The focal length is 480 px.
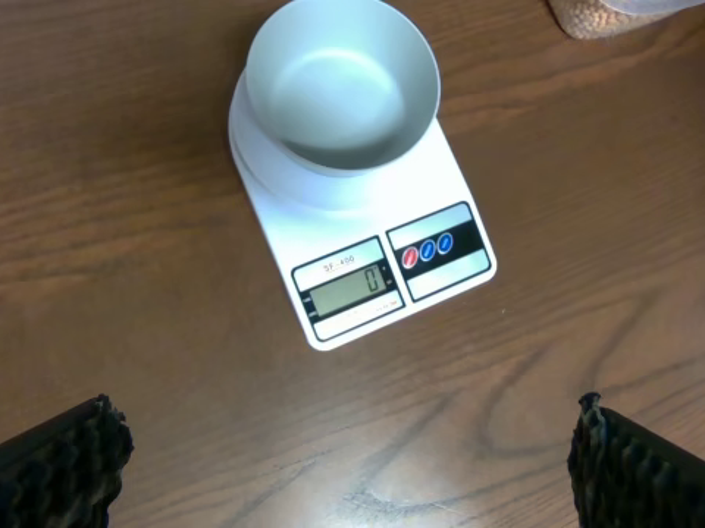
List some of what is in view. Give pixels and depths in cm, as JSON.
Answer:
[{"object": "scale", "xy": [445, 279], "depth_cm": 35.1}, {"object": "bowl", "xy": [342, 85], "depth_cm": 33.7}]

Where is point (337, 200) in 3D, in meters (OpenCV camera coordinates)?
(-0.010, -0.041, 0.311)

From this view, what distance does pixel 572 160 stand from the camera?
1.312 feet

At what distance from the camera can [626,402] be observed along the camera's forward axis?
1.225ft

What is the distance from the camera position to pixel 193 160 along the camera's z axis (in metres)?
0.35

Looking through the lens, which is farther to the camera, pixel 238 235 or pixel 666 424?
pixel 666 424

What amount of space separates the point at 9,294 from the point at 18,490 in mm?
312

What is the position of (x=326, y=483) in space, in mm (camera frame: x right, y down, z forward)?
(-18, 153, 332)

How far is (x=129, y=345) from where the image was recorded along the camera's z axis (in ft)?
1.07

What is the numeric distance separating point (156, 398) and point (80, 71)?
0.25 m

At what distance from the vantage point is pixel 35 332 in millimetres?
319

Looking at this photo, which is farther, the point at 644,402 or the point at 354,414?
the point at 644,402

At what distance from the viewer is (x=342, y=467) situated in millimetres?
335

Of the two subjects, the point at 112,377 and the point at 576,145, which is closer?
the point at 112,377

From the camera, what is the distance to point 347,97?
0.34m

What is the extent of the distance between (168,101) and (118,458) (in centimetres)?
31.9

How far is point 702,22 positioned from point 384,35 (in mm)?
341

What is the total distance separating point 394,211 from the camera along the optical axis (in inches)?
13.64
